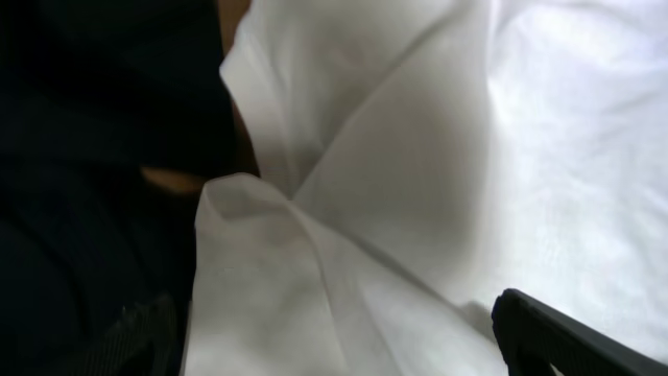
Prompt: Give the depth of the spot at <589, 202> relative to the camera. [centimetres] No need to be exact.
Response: 18cm.

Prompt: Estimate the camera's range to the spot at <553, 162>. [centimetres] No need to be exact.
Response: 18cm.

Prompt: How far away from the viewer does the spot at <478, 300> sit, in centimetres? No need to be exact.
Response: 17cm.

